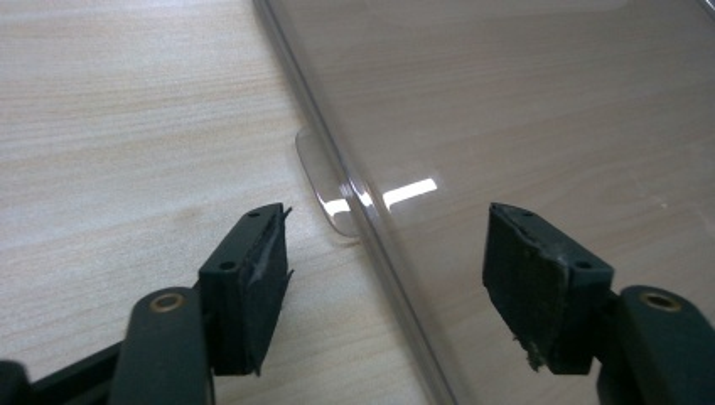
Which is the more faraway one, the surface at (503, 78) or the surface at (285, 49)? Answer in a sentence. Comparing how far the surface at (503, 78) and the surface at (285, 49) are from the camera, the farther is the surface at (503, 78).
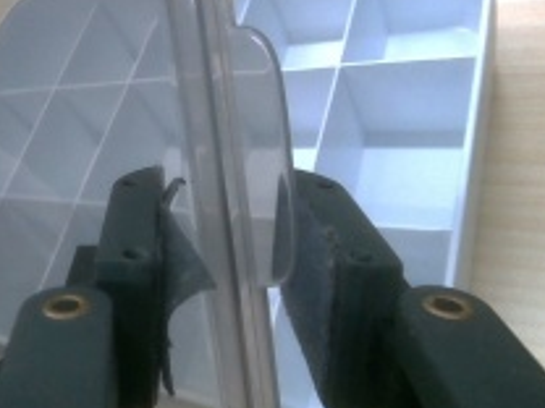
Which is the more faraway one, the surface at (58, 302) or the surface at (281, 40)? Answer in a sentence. Comparing how far the surface at (58, 302) and the surface at (281, 40) are from the camera, the farther is the surface at (281, 40).
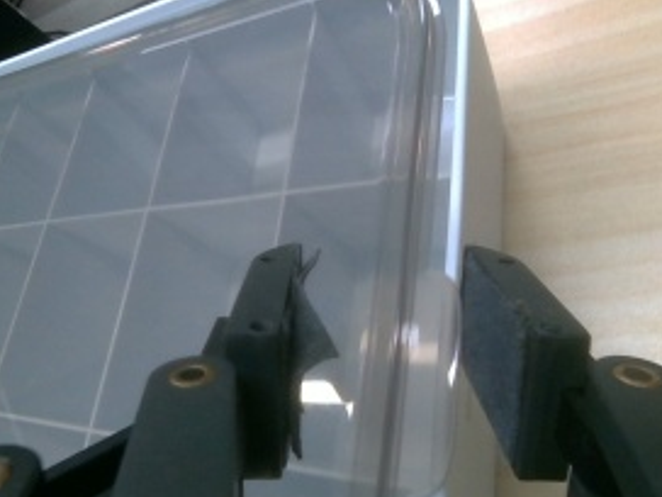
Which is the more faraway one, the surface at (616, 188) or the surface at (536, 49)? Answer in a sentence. Comparing how far the surface at (616, 188) and the surface at (536, 49) are from the camera, the farther is the surface at (536, 49).
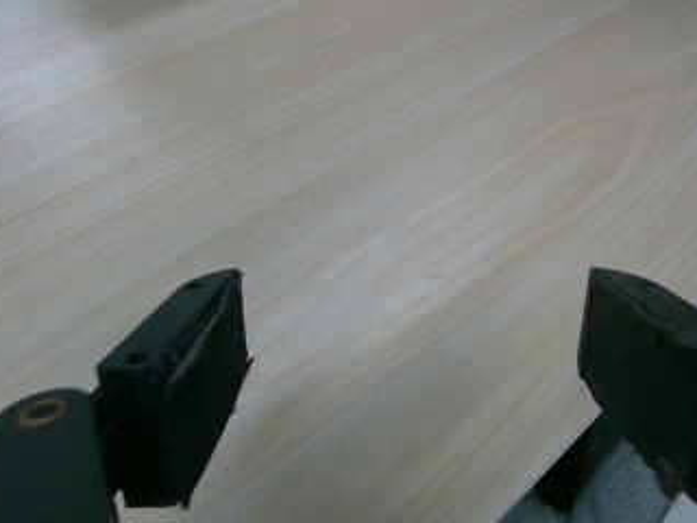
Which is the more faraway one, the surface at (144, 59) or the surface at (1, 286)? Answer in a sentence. Comparing how far the surface at (144, 59) and the surface at (1, 286) are from the camera, the farther is the surface at (144, 59).
